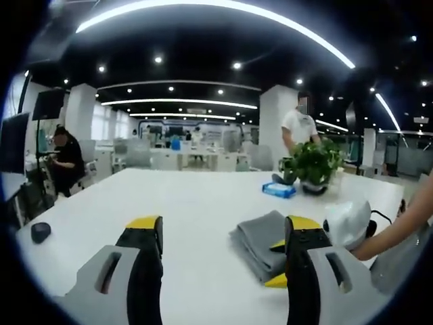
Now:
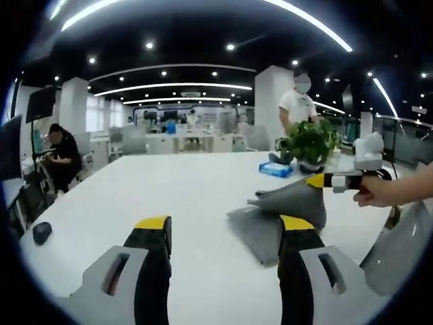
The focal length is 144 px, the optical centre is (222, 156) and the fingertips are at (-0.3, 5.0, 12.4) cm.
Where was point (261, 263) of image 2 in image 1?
[260, 280]
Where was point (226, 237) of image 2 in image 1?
[227, 255]
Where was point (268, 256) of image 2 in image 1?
[268, 271]
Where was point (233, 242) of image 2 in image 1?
[233, 259]
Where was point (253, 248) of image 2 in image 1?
[253, 265]
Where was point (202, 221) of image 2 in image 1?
[204, 238]
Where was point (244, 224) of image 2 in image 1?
[245, 242]
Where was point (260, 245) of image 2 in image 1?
[260, 261]
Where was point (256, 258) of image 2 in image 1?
[255, 276]
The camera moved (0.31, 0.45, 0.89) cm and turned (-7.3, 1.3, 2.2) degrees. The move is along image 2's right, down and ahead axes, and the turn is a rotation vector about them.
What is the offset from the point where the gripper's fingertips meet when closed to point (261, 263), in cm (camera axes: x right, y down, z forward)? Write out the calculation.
Same point in image 1: (260, 280)
Lens distortion: too large to triangulate
Estimated depth ≈ 20.8 cm
Right of the camera ≈ 7.3 cm
Down from the camera ≈ 19.9 cm
Offset = (right, down, depth) - fingertips = (7.3, 19.9, 20.8) - (-0.3, 5.0, 12.4) = (7.6, 14.9, 8.4) cm
Would the fingertips close on that exact spot? no
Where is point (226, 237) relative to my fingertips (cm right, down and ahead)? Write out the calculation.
Same point in image 1: (227, 255)
Lens distortion: too large to triangulate
Estimated depth ≈ 28.4 cm
Right of the camera ≈ 0.9 cm
Down from the camera ≈ 18.1 cm
Offset = (right, down, depth) - fingertips = (0.9, 18.1, 28.4) - (-0.3, 5.0, 12.4) = (1.2, 13.1, 16.0) cm
Would the fingertips close on that exact spot? no
